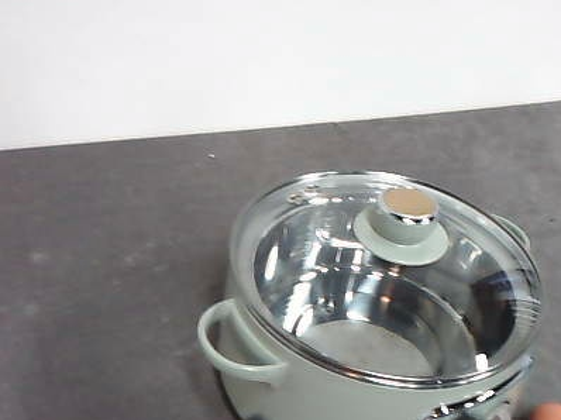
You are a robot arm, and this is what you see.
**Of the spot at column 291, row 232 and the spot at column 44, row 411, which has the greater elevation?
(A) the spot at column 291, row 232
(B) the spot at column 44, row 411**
(A)

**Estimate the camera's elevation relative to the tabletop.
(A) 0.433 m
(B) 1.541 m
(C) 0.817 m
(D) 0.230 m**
(A)

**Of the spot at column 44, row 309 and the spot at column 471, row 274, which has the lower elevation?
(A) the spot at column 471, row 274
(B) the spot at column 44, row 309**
(B)

